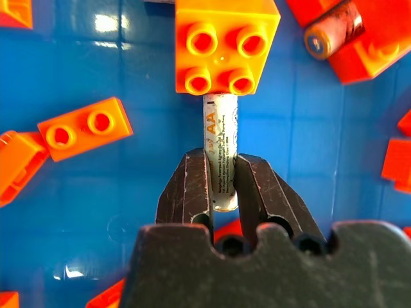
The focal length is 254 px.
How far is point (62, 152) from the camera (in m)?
0.099
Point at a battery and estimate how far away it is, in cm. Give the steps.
Location: (220, 137)
Opposite edges: (206, 152), (237, 152)
Size in pixels = 237 - 206 = 31 px
Physical size: about 1.3 cm
Distance = focal length * physical size / size in pixels = 254 * 1.3 / 31 = 10.7 cm
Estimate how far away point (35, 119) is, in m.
0.104
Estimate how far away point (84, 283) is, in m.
0.119
